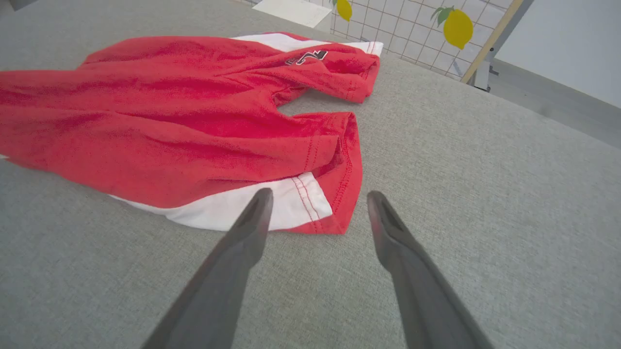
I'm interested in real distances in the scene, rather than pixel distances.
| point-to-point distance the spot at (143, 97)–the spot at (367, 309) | 232 millimetres. |
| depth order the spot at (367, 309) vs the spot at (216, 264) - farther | The spot at (367, 309). |
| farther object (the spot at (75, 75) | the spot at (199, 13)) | The spot at (199, 13). |
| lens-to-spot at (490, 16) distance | 577 millimetres. |
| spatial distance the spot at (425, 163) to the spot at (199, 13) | 347 millimetres. |
